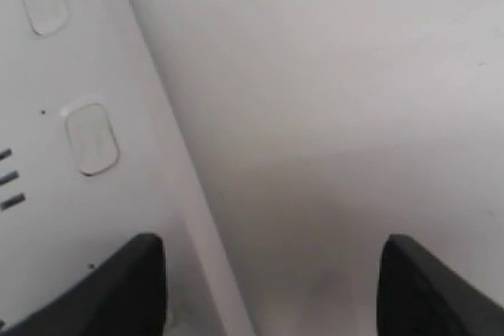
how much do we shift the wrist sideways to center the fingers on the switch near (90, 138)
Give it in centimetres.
4 centimetres left

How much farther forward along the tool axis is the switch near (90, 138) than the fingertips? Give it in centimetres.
3 centimetres

